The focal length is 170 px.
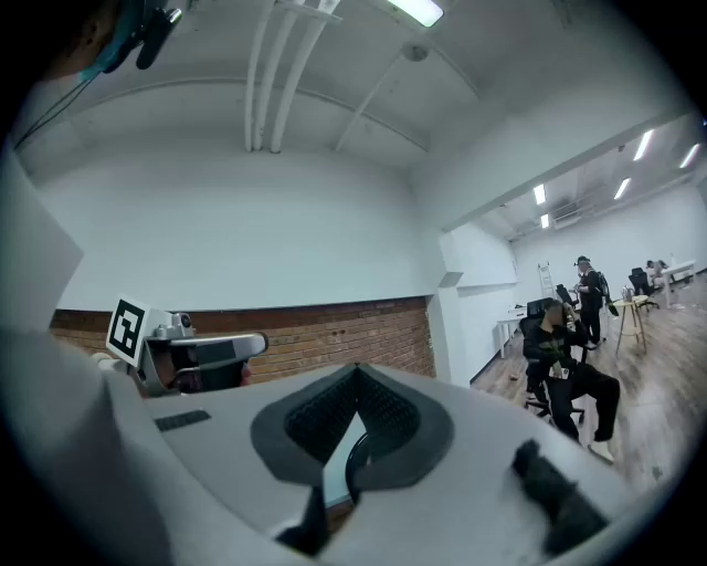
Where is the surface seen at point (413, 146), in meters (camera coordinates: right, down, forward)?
(0.700, -1.661, 1.654)

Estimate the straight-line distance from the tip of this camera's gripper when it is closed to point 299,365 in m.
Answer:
1.185

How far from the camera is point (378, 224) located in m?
1.576

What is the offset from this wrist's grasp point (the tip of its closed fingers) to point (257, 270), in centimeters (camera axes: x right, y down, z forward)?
(-62.3, -12.9, 87.2)

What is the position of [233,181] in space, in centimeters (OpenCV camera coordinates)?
(-93.3, -76.4, 98.9)

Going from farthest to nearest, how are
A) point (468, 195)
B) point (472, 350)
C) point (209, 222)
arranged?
point (472, 350) → point (468, 195) → point (209, 222)

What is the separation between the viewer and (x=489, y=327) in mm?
2694

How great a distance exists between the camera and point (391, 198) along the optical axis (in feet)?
5.870

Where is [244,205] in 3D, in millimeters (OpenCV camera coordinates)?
(-802, -554, 1007)

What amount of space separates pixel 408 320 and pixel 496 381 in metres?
1.876

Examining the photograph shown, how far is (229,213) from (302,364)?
46.30 inches

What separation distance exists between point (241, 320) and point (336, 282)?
71.1 centimetres

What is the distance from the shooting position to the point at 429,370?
167.4 cm

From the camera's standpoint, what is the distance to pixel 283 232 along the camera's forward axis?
1.109 m

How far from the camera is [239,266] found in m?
0.924

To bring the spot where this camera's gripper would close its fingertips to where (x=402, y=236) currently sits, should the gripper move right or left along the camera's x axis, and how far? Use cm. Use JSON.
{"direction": "right", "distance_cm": 50.0}

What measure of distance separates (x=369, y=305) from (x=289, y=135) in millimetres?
1883

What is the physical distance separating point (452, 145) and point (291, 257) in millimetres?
2124

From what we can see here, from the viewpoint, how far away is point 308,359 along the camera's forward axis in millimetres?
1123

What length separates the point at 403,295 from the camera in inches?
59.95

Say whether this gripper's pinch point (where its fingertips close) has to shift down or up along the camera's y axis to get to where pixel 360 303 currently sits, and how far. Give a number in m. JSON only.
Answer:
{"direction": "down", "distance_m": 0.131}

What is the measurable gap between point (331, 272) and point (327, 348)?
1.901ft

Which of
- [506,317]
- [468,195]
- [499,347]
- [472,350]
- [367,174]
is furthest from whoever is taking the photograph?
[506,317]

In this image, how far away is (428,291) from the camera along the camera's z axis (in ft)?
5.622

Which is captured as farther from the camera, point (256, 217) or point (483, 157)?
point (483, 157)
